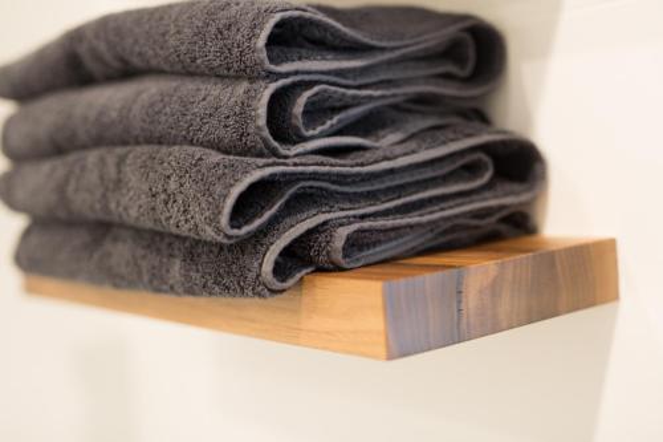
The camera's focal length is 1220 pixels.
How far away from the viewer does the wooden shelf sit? 0.750 metres or so.
